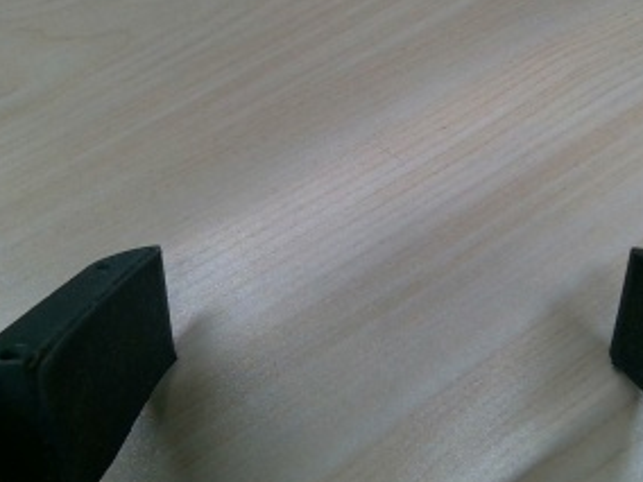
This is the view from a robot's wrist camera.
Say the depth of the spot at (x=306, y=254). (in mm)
Estimated at 112 mm.
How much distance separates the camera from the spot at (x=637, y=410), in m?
The spot at (x=637, y=410) sits about 0.093 m away.
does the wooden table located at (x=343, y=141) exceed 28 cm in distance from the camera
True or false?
false
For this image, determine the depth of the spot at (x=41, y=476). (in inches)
2.5 in, roughly.
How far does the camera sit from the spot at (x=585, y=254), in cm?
10.8 cm from the camera.
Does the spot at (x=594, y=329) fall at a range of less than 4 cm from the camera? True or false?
false
